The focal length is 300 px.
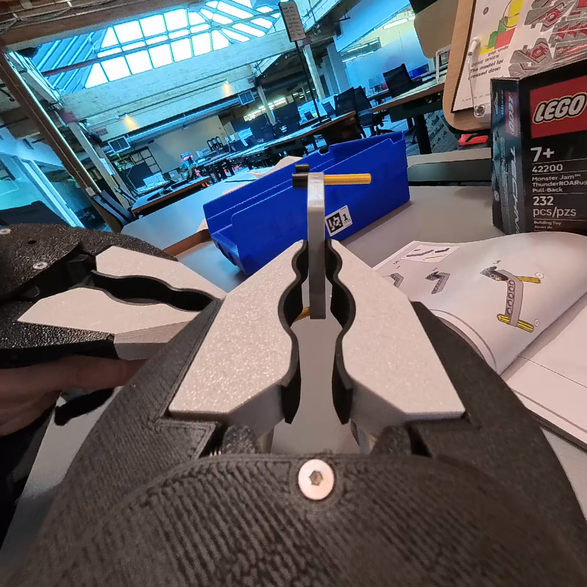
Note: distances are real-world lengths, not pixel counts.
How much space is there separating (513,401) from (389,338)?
0.03 metres

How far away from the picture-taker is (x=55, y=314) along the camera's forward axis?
0.477ft

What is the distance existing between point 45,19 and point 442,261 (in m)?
5.62

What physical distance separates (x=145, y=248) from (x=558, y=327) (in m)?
0.26

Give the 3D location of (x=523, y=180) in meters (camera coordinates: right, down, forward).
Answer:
(0.170, -0.084, 0.200)

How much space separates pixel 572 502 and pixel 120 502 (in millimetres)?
76

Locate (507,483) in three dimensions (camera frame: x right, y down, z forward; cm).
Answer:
(3.8, 3.3, 5.3)

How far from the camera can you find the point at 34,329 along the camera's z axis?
0.14 meters

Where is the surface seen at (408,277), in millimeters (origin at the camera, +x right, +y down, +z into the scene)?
(111, -18, 275)

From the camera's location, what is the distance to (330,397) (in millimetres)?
213

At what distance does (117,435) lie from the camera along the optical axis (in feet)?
0.21

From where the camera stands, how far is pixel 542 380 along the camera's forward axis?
15.6cm

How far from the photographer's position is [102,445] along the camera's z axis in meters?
0.06

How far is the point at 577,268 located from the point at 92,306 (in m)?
0.28

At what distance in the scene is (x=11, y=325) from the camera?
0.14 metres

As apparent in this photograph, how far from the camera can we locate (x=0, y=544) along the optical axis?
0.24 metres

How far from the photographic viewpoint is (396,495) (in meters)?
0.05

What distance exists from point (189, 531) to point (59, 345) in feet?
0.39
